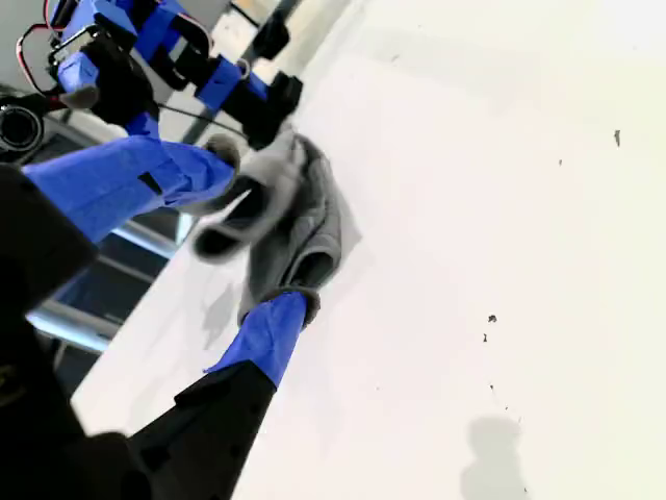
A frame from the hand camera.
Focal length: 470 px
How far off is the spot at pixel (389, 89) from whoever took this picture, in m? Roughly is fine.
0.40m.

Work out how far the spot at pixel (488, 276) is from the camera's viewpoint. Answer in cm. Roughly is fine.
21cm.

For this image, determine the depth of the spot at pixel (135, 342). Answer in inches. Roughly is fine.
27in.

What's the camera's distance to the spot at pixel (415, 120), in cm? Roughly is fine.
34cm.

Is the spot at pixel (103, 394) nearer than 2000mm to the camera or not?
Yep.

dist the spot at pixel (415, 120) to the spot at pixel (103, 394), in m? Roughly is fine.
0.60m.

